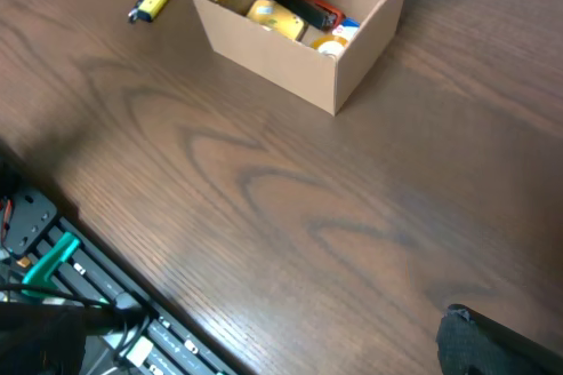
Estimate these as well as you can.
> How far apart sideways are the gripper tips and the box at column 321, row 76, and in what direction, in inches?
2.6 inches to the right.
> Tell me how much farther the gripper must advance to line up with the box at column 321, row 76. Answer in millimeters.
341 millimeters.
